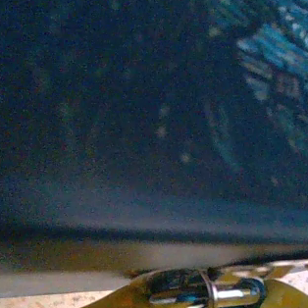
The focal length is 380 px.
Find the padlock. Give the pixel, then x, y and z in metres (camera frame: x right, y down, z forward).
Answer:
[203, 293], at (0.010, 0.028, 0.075)

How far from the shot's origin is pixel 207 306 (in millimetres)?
74

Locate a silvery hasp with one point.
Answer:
(285, 270)

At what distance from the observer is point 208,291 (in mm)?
74

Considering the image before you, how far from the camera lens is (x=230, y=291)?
7.5 cm

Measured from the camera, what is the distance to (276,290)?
79mm
